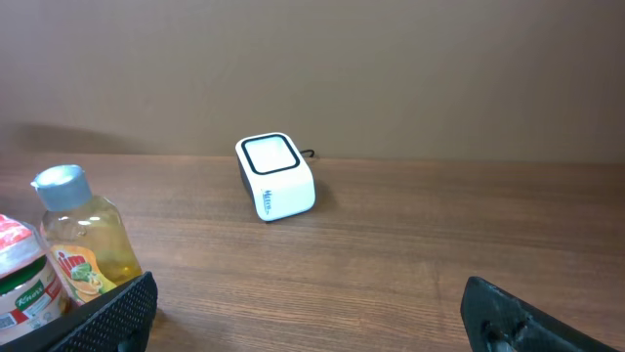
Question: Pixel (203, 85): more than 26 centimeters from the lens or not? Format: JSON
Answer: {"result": true}

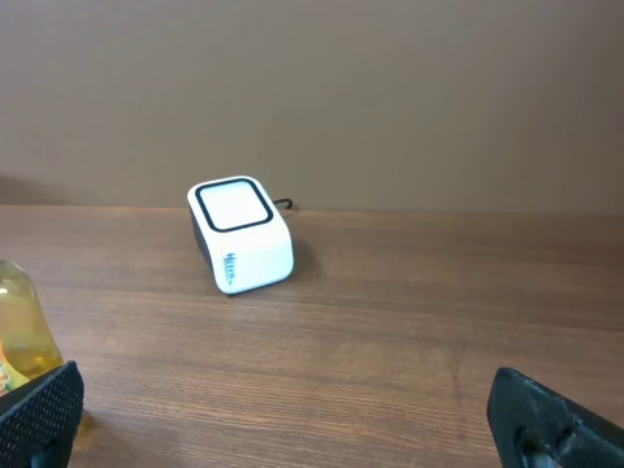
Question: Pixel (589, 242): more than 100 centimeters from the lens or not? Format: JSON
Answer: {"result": false}

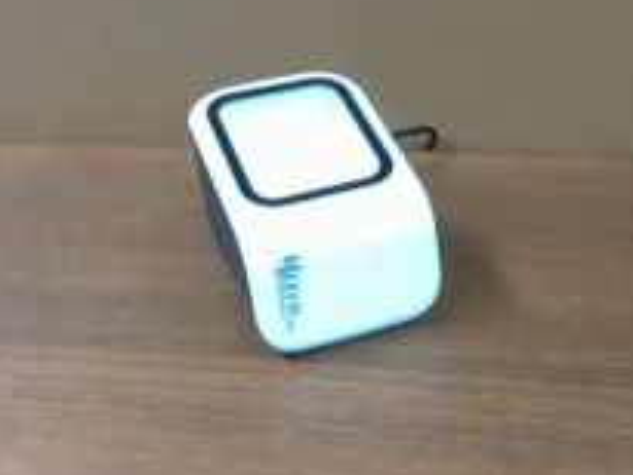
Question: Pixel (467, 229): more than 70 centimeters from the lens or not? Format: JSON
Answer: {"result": false}

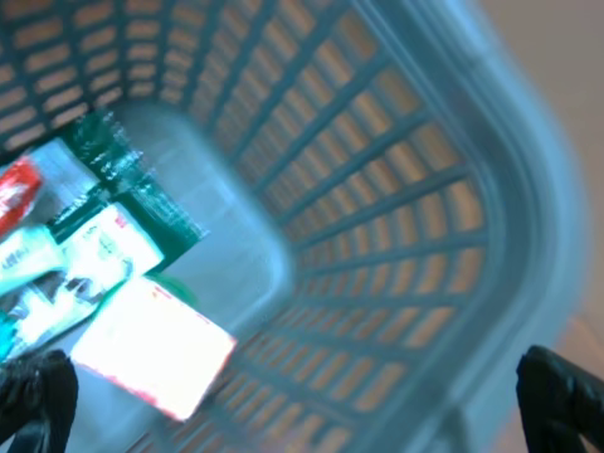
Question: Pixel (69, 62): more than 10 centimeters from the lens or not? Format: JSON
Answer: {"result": true}

